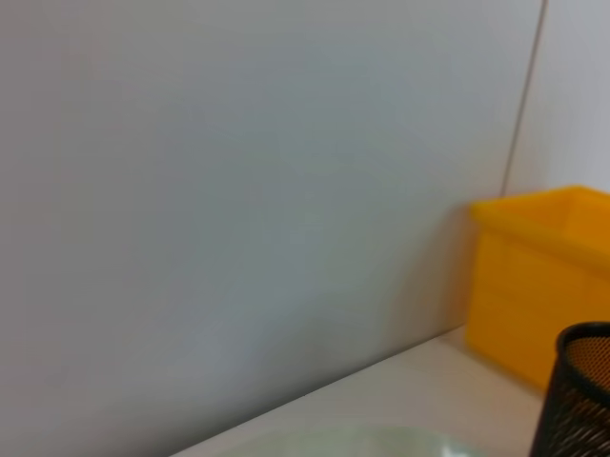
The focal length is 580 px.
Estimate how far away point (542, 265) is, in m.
0.402
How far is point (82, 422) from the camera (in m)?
0.295
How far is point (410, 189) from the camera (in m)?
0.400
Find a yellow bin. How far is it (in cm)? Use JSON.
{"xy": [543, 251], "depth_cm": 39.9}
